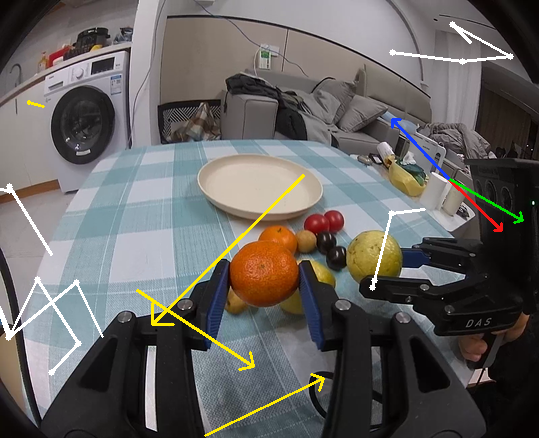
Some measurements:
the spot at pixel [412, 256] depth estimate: 15.3 cm
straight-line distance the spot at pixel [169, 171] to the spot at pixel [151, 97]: 102.7 cm
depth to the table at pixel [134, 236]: 21.9 cm
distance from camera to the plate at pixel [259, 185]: 34.6 cm
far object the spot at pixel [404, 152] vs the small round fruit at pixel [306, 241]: the spot at pixel [404, 152]
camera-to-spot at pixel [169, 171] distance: 36.5 cm
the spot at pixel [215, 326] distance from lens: 7.8 cm
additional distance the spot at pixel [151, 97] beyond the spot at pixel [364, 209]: 66.3 cm
